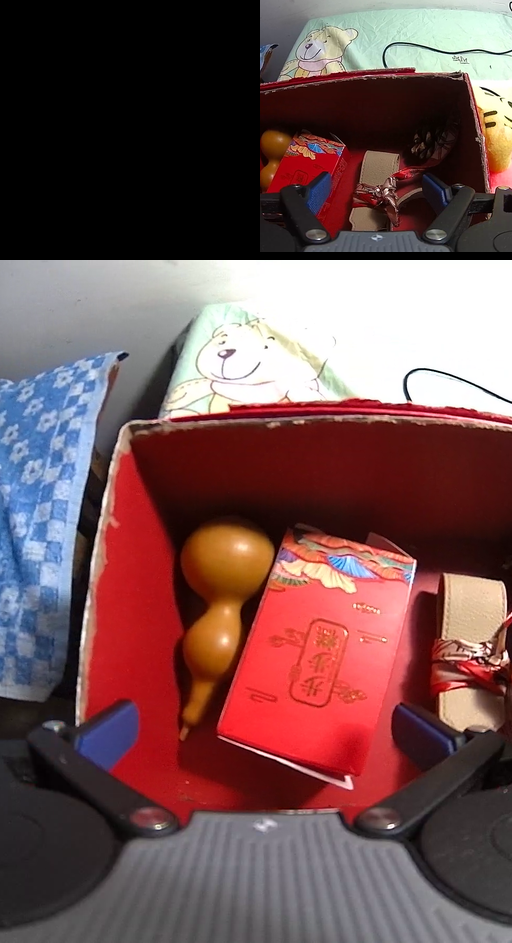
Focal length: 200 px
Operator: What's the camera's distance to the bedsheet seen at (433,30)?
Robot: 0.410 meters
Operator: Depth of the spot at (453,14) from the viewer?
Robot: 0.437 meters
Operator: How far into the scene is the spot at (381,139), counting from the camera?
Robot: 0.296 meters
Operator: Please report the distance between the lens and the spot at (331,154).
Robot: 0.245 meters
